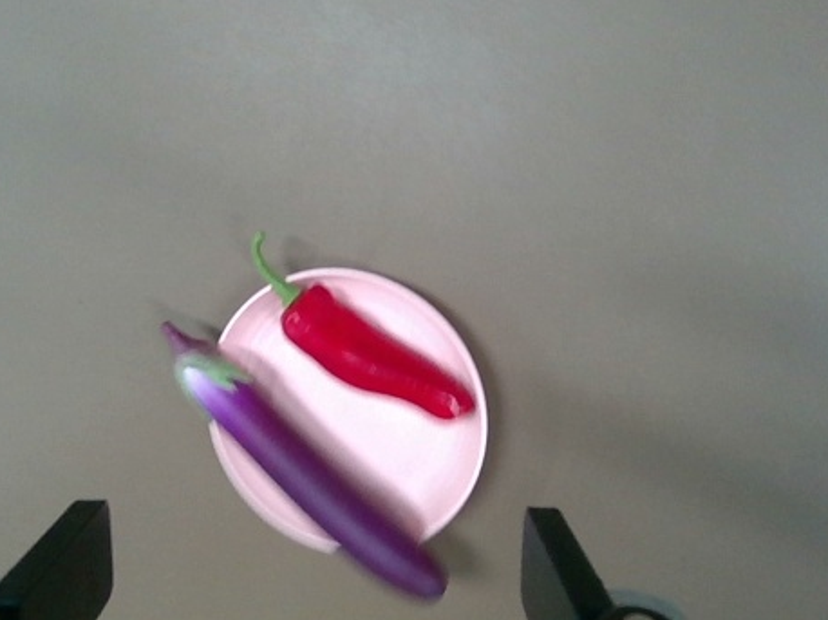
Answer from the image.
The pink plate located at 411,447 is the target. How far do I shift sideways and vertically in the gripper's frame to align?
right by 2 inches, down by 3 inches
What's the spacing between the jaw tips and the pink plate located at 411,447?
13 inches
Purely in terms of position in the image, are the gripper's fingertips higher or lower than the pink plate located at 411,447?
lower
